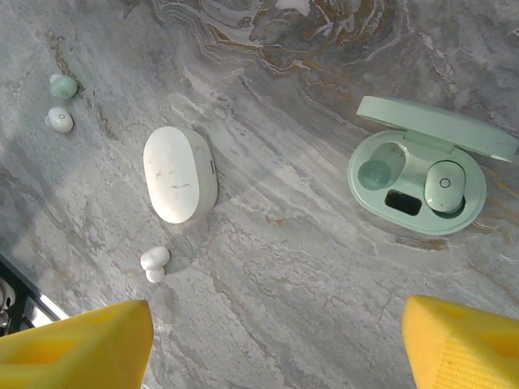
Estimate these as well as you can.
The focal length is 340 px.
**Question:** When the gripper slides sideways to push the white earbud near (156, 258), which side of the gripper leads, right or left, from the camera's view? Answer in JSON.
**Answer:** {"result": "left"}

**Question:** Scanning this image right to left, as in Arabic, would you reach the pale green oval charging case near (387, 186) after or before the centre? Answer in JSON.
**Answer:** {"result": "before"}

